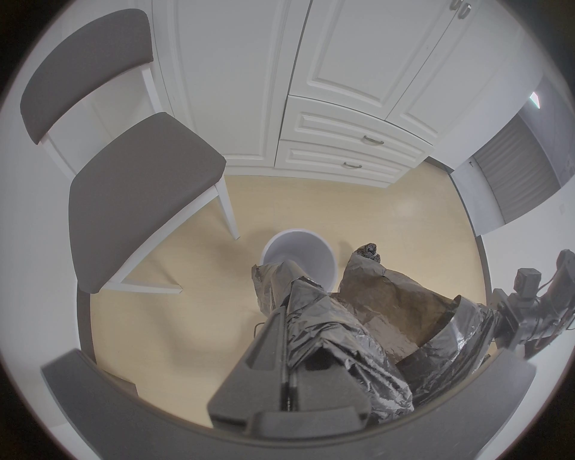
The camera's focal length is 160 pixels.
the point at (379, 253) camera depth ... 77 cm.
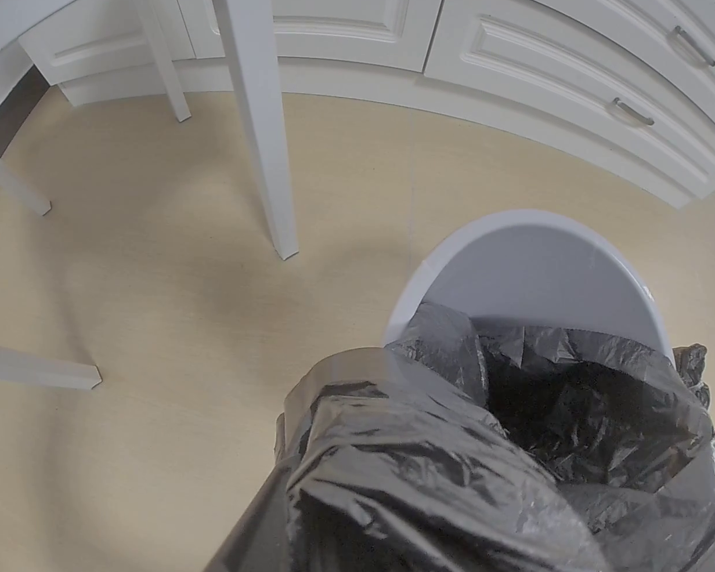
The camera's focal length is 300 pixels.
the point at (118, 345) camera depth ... 33 cm.
